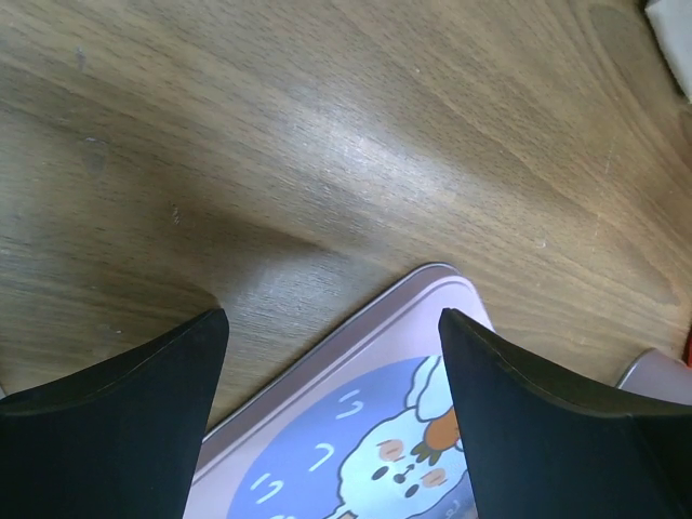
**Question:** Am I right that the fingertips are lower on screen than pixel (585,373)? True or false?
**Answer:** False

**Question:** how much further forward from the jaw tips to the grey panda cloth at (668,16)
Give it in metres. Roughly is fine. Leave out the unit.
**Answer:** 0.11

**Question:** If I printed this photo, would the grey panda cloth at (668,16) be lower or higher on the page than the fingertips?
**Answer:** Higher

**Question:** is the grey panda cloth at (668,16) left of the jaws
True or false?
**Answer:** False

